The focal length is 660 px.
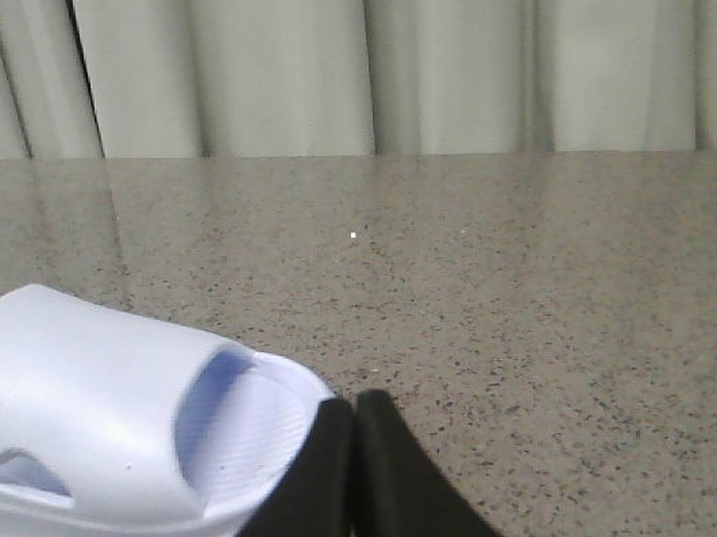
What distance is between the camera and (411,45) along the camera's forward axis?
23.22 inches

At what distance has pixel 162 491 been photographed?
0.191 meters

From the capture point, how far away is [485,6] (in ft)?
1.848

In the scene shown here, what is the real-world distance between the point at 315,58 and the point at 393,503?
0.554 m

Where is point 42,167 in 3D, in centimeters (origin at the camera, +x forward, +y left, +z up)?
(61.4, 29.2, 9.3)

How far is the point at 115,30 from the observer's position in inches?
23.18

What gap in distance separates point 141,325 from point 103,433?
0.186 feet

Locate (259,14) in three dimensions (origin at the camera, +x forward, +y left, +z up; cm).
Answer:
(58.5, 8.7, 22.5)

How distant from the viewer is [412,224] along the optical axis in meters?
0.453

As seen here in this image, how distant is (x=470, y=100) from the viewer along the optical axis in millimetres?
596

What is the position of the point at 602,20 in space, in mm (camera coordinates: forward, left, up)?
(564, -207, 210)

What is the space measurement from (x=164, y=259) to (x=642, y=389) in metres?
0.280

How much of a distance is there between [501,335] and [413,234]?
0.137 m

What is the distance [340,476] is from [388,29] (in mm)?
556

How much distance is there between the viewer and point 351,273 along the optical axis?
0.387 metres

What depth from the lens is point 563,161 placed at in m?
0.578

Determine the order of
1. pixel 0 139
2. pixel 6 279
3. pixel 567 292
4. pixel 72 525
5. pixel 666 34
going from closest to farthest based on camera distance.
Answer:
pixel 72 525 < pixel 567 292 < pixel 6 279 < pixel 666 34 < pixel 0 139

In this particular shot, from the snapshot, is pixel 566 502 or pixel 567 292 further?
pixel 567 292

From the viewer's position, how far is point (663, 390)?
0.892 feet

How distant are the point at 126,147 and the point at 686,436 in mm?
547

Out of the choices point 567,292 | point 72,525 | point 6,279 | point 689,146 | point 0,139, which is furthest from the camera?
point 0,139

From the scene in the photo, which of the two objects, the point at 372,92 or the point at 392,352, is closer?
the point at 392,352
